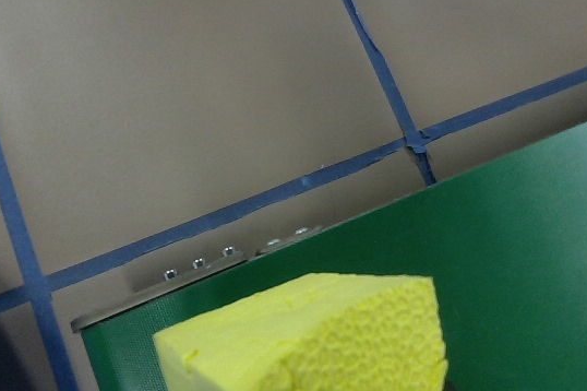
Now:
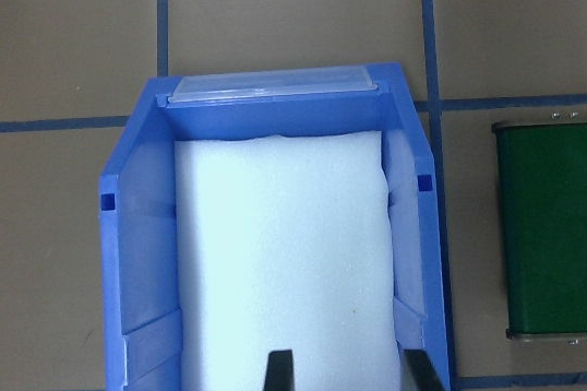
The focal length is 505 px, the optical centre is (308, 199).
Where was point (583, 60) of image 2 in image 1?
[234, 154]
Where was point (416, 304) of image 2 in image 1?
out of view
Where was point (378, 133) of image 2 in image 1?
out of view
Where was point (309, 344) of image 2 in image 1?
out of view
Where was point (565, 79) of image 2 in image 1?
[218, 186]
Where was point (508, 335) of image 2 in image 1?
out of view
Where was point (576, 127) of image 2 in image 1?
[194, 286]
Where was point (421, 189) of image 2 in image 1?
out of view
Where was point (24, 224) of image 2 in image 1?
out of view
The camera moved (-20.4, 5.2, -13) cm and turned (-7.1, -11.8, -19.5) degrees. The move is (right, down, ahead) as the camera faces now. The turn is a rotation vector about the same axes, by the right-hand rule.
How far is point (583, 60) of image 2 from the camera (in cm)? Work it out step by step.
In image 1: (234, 154)
Lens distortion: small
Without the rotation = (234, 154) rotated by (7.1, 11.8, 19.5) degrees = (367, 86)
Disparity in x = 367 - 583 = -216 px
Pixels from centre = 367 - 308 = 59 px
Depth = (focal length × move right - pixels from centre × move ahead) / disparity = (505 × (-20.4) - 59 × (-13)) / (-216) = (-10302 - (-767)) / (-216) = -9535 / (-216) = 44.1 cm
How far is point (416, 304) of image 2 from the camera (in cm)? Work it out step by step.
In image 1: out of view, so can't triangulate
Estimated depth ≈ 32.0 cm
